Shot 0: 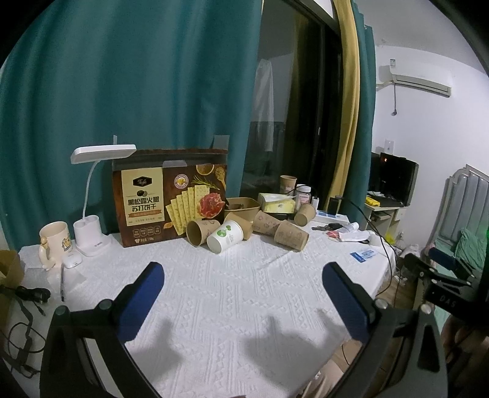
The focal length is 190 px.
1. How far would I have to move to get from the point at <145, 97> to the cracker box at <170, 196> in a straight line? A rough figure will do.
~0.31 m
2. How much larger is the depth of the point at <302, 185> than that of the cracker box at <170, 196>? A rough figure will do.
~0.32 m
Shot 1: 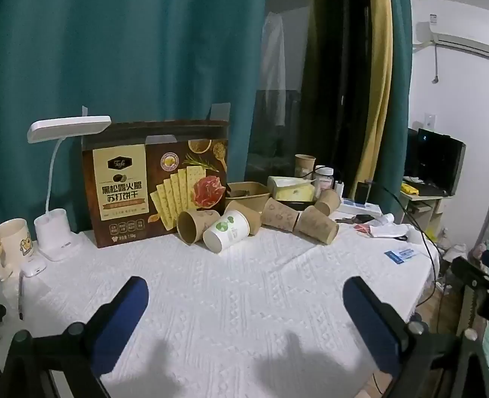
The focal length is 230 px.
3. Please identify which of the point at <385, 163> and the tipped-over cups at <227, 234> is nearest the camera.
the tipped-over cups at <227, 234>
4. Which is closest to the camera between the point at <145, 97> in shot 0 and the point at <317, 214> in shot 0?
the point at <145, 97> in shot 0
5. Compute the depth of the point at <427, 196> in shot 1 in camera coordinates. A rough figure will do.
~1.11 m
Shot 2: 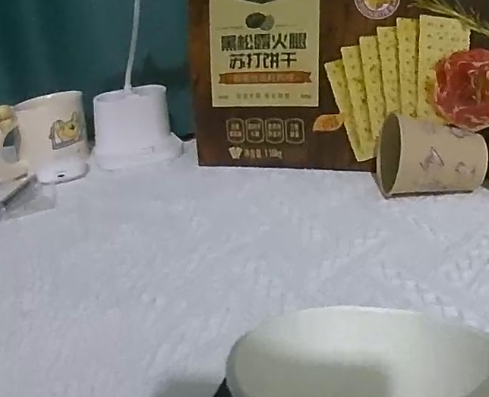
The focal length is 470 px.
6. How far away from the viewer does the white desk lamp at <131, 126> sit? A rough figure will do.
~0.54 m
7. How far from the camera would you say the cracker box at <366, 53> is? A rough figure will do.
~0.41 m
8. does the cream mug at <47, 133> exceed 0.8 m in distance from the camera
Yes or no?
no
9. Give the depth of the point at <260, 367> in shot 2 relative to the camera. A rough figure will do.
~0.11 m
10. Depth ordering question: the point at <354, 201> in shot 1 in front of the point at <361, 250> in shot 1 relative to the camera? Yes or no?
no
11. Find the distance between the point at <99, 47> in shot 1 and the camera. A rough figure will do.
~0.36 m
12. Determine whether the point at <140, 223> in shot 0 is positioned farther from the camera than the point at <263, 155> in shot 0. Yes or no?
no
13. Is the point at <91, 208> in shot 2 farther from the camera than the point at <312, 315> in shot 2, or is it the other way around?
the point at <91, 208> in shot 2
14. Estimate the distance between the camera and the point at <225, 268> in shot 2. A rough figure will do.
~0.31 m
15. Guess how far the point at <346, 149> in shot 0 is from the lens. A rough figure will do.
~1.03 m
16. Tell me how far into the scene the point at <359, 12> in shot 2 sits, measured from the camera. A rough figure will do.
~0.40 m
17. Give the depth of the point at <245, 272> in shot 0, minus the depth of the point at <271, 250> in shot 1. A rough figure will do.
-0.07 m
